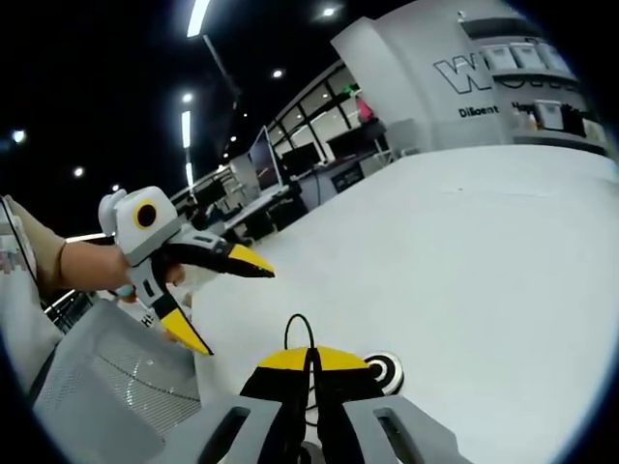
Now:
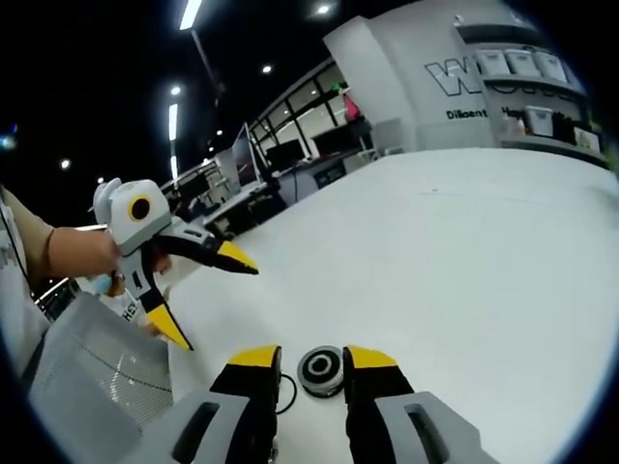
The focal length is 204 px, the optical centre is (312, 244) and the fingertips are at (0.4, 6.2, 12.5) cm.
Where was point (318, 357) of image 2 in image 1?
[372, 362]
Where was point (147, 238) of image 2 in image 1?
[156, 246]
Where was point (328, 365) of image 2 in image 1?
[383, 370]
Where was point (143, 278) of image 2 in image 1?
[155, 286]
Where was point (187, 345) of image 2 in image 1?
[206, 350]
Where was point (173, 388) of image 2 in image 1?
[201, 393]
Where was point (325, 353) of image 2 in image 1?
[378, 358]
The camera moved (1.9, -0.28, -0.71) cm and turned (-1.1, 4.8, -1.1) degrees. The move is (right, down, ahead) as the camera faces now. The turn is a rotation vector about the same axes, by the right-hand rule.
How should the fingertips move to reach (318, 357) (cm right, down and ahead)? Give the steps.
In image 1: (372, 362)
Lens distortion: too large to triangulate
Estimated depth: about 14.6 cm
Right of the camera: about 0.5 cm
Down from the camera: about 9.0 cm
Offset = (right, down, depth) - fingertips = (0.5, 9.0, 14.6) - (0.4, 6.2, 12.5) = (0.1, 2.8, 2.1) cm
Between the fingers? no
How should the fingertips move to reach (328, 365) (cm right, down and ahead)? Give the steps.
In image 1: (383, 370)
Lens distortion: too large to triangulate
Estimated depth: about 13.5 cm
Right of the camera: about 1.2 cm
Down from the camera: about 9.2 cm
Offset = (right, down, depth) - fingertips = (1.2, 9.2, 13.5) - (0.4, 6.2, 12.5) = (0.8, 3.0, 1.0) cm
Between the fingers? no
